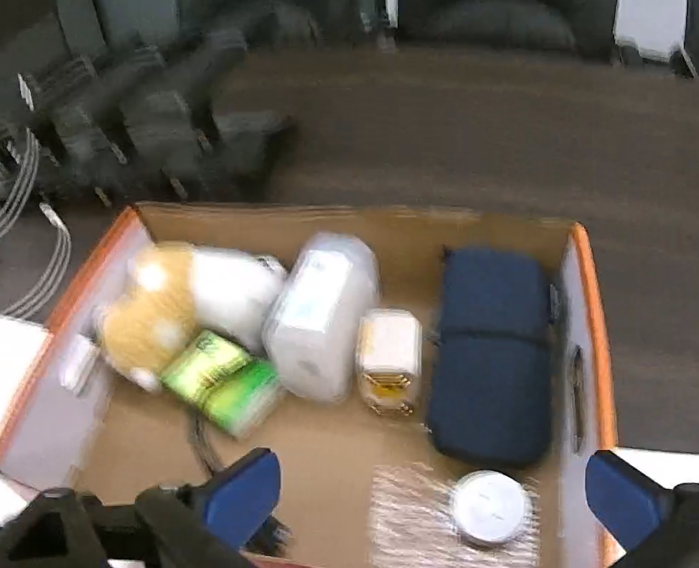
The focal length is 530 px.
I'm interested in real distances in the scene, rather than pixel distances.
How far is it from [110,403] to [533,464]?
284 millimetres

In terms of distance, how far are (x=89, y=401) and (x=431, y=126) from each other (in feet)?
1.391

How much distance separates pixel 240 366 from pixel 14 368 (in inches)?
8.53

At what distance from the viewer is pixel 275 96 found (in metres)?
0.651

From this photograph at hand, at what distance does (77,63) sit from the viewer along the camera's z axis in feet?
1.770

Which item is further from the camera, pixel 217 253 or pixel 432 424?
pixel 217 253

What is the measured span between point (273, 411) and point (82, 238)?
316 millimetres

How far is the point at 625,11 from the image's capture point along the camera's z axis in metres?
2.090

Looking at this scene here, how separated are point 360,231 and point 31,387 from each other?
0.237 meters

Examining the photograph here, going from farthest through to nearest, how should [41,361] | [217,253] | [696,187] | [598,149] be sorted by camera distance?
[598,149]
[696,187]
[217,253]
[41,361]

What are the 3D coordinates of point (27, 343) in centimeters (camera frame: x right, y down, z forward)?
(-27.5, 4.3, 39.0)

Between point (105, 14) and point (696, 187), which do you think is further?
point (105, 14)

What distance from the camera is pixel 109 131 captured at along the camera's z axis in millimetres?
465

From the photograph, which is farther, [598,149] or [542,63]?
[542,63]

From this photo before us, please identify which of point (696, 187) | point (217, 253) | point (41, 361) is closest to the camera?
point (41, 361)

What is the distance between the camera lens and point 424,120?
562 millimetres

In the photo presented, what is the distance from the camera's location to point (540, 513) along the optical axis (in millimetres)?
257

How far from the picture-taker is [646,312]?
0.345 metres

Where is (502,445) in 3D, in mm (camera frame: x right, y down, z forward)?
(79, 85, 264)

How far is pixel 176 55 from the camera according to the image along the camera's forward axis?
0.527 metres

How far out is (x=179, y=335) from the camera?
347mm

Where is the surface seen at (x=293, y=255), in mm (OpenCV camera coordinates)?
(-40, -20, 379)

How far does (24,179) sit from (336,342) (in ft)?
1.553
